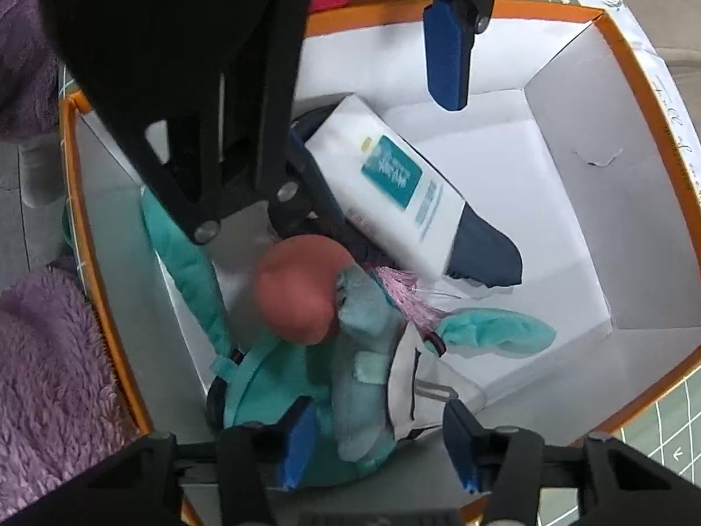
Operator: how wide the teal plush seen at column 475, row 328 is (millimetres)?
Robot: roughly 23 mm
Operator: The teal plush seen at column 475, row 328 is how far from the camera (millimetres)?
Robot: roughly 249 mm
